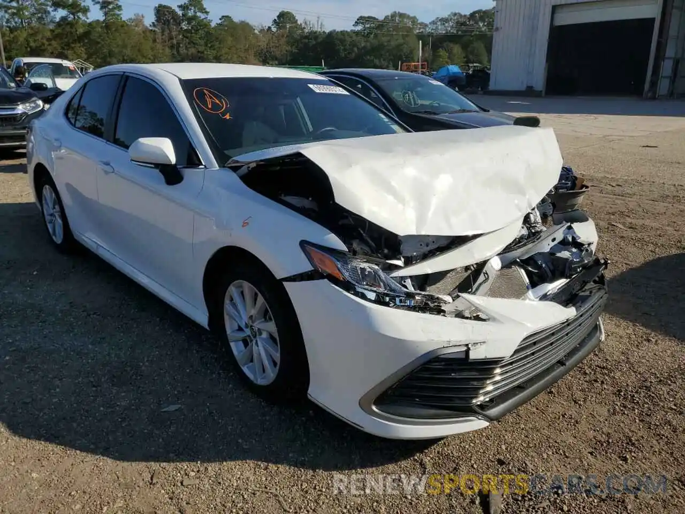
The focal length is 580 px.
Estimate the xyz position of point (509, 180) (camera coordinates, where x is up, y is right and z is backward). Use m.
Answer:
(0.41, 0.89, -3.09)

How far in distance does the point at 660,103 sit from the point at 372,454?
2898 cm

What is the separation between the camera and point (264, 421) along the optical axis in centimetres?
289

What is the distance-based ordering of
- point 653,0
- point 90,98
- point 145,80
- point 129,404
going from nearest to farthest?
point 129,404
point 145,80
point 90,98
point 653,0

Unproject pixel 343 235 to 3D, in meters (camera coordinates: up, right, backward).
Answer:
(0.10, 0.00, -2.69)

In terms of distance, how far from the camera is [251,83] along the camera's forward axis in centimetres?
379

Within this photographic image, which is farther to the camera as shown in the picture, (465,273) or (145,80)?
(145,80)

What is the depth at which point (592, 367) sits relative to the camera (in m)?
3.39

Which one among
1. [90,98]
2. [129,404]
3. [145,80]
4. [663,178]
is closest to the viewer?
[129,404]

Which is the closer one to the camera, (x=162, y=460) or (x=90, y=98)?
(x=162, y=460)

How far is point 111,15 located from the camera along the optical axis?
53094mm

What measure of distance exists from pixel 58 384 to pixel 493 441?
2.34 m

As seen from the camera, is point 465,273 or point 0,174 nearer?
point 465,273

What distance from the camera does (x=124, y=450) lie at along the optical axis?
2691 mm

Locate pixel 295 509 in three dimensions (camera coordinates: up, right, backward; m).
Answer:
(-1.03, -0.19, -2.35)

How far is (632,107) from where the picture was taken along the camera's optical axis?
24.1m

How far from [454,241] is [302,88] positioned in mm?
1810

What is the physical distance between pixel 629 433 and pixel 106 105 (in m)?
3.98

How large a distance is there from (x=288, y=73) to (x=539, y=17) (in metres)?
33.2

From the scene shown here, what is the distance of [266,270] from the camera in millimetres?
2715

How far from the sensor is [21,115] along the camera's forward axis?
997 centimetres

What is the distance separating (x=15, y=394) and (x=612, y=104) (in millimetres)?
28980

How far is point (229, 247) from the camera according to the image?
291 cm
